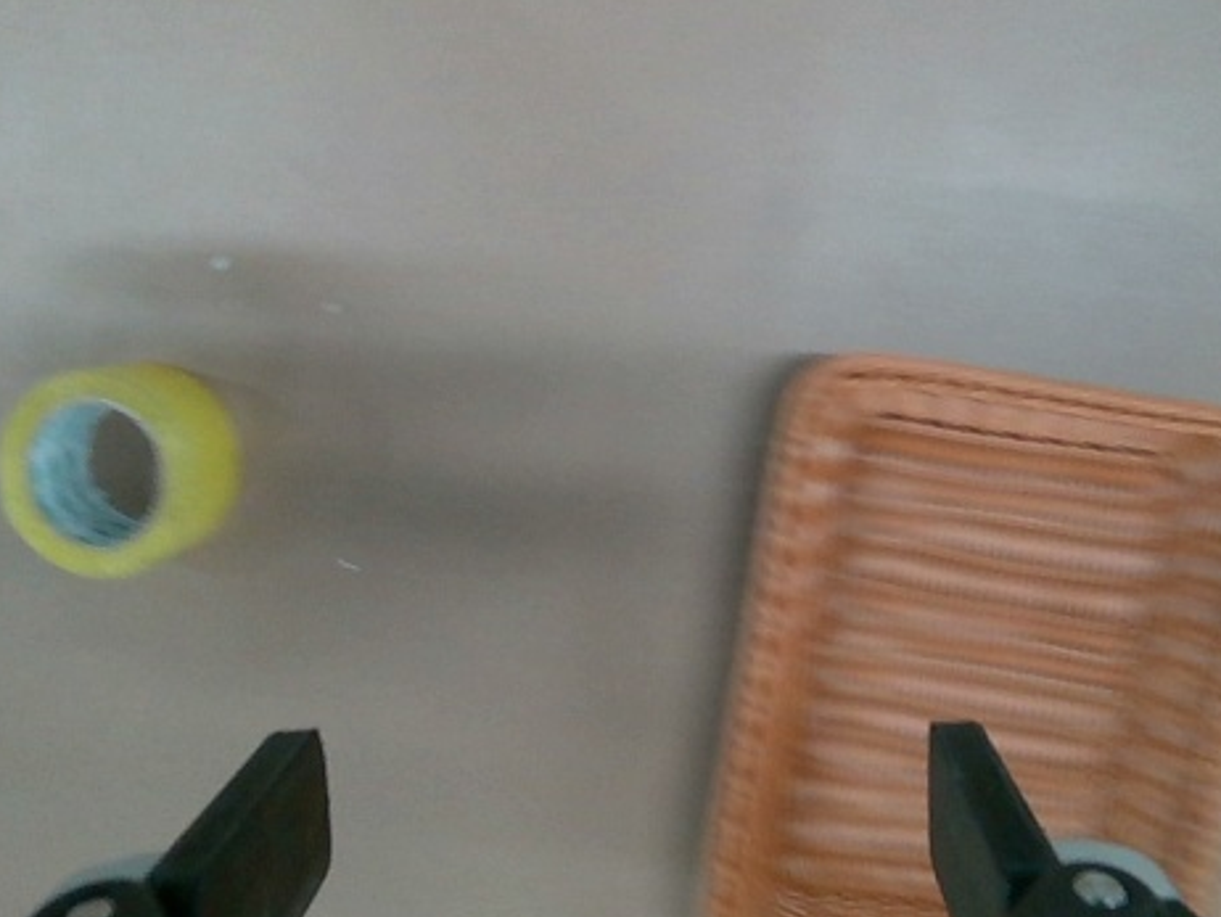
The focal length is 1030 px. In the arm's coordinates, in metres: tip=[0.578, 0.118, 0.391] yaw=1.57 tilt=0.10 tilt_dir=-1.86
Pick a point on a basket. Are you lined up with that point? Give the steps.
Basket: at (1005, 659)
Where the gripper would land: (736, 417)
Gap right in the picture ≈ 0.144 m
Gap up in the picture ≈ -0.132 m
Picture right, in the arm's axes = (cos(yaw), sin(yaw)) = (cos(1.57), sin(1.57)) = (0.001, 1.000)
Picture up, in the arm's axes = (-sin(yaw), cos(yaw)) = (-1.000, 0.001)
Move = gap right × picture right + gap up × picture up = 0.144 × (0.001, 1.000) + (-0.132) × (-1.000, 0.001) = (0.132, 0.144) m
Target = tip + move = (0.578, 0.118) + (0.132, 0.144) = (0.710, 0.262) m
Distance to move = √(0.132² + 0.144²) = 0.195 m
Lined up (within 0.02 m)? 0.195 ≥ 0.02, so no
